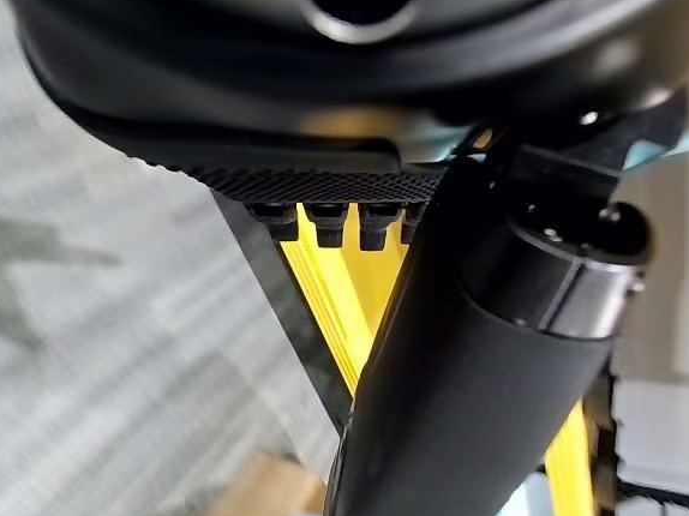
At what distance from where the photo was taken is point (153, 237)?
65.6 centimetres

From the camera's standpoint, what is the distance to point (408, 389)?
0.07 meters

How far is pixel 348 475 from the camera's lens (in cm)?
8.5

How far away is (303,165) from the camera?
0.216 feet

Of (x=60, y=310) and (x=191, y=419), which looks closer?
(x=60, y=310)

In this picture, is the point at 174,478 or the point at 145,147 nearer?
the point at 145,147

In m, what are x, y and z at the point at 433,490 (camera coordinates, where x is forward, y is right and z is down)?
(0.074, 0.019, 0.049)

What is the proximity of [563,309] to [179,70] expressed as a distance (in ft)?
0.20

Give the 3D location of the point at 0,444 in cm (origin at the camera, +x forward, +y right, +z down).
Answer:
(48.9, -46.1, 25.1)

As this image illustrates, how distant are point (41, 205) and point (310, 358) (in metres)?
0.63

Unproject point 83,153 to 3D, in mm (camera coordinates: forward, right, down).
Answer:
(578, -397, -159)

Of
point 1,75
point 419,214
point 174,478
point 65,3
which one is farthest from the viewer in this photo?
point 174,478

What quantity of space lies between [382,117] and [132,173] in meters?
0.69

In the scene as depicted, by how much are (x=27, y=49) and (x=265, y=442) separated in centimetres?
92.5

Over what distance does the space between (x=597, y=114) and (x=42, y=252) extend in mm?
673

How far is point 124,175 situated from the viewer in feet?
2.04

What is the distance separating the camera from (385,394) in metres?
0.07

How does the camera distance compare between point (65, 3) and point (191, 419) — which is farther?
point (191, 419)

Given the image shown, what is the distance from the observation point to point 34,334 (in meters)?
0.53

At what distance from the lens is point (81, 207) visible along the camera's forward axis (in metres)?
0.57

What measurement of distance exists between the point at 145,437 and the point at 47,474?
0.453ft

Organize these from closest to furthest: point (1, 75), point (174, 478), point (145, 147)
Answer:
1. point (145, 147)
2. point (1, 75)
3. point (174, 478)

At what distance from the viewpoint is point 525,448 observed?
66mm
